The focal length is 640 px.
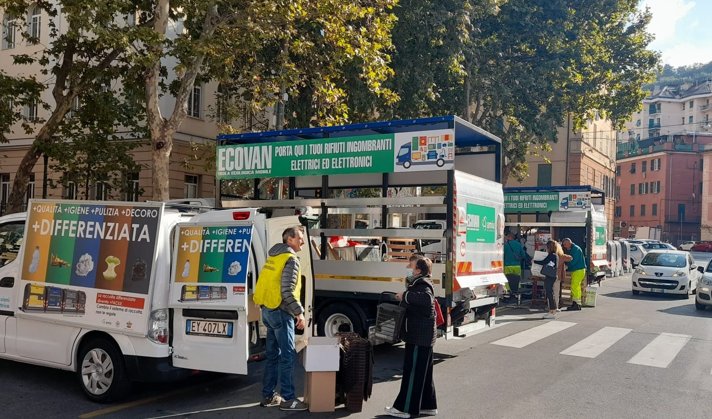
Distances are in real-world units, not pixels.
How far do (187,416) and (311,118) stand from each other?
12.8 m

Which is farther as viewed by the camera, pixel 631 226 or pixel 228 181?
pixel 631 226

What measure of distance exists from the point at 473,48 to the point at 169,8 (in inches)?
393

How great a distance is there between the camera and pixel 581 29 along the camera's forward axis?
24857 mm

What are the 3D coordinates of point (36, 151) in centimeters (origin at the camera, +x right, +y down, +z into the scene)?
(-751, -136, 1496)

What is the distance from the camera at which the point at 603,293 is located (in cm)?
2086

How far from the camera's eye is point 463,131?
9.82 m

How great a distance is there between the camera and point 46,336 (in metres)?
6.84

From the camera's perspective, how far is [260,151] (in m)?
10.3

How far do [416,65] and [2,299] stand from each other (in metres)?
13.9

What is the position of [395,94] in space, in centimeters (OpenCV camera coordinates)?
(100, -290, 1625)

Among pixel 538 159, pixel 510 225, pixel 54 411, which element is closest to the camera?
pixel 54 411

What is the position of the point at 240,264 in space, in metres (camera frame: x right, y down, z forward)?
(-1.11, 0.53, 6.16)

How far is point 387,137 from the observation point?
9.13 metres

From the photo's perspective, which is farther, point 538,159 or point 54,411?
point 538,159

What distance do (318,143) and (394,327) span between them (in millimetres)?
3603

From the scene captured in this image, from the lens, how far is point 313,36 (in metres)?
15.4

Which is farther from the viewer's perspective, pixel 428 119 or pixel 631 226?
pixel 631 226

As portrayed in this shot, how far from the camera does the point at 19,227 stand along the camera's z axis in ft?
24.3

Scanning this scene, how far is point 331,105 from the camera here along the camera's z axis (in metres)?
15.2

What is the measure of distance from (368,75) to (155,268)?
8812 millimetres

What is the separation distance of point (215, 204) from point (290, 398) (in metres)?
4.66

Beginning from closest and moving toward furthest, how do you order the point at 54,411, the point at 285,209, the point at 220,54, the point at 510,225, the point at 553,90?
the point at 54,411 → the point at 285,209 → the point at 220,54 → the point at 510,225 → the point at 553,90
